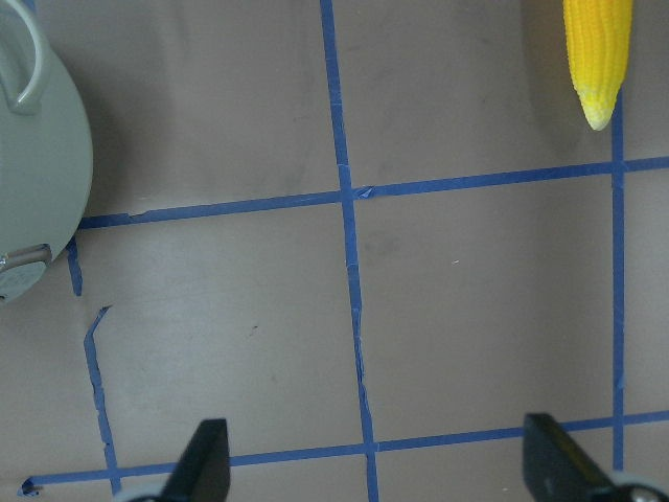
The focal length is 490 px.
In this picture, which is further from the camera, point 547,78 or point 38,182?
point 547,78

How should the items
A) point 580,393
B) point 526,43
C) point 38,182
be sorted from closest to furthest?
1. point 38,182
2. point 526,43
3. point 580,393

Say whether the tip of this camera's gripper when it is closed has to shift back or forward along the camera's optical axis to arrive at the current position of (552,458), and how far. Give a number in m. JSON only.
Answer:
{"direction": "back", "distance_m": 0.035}

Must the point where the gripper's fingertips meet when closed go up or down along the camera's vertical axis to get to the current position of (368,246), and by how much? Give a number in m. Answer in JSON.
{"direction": "up", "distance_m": 0.063}

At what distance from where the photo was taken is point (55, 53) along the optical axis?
0.40 meters

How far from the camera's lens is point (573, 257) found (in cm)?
43.7

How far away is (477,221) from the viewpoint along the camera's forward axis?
0.43 m

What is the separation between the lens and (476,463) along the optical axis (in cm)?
47.1

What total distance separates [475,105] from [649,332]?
0.27m

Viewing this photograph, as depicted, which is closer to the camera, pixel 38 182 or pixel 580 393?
pixel 38 182

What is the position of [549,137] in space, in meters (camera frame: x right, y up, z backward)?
(0.184, 0.099, -0.418)

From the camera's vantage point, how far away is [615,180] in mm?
425

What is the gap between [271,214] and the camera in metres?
0.42

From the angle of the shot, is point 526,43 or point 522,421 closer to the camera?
point 526,43

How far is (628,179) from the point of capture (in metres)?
0.42

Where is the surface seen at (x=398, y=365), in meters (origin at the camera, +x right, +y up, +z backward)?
(0.058, -0.105, -0.452)

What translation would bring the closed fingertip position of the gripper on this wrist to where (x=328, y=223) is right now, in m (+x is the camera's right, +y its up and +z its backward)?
(-0.019, 0.084, -0.267)

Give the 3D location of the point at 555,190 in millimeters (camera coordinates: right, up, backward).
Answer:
(193, 54, -426)

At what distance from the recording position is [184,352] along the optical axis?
1.464ft

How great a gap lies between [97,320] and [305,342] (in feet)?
0.62

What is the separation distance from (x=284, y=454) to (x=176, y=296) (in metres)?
0.18

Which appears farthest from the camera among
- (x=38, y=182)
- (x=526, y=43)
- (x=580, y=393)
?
(x=580, y=393)

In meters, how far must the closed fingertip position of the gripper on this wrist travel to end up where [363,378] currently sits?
0.30

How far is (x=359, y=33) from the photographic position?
1.315 ft

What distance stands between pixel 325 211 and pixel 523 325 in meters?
0.21

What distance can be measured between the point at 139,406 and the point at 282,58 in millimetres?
340

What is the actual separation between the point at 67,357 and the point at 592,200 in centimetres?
49.4
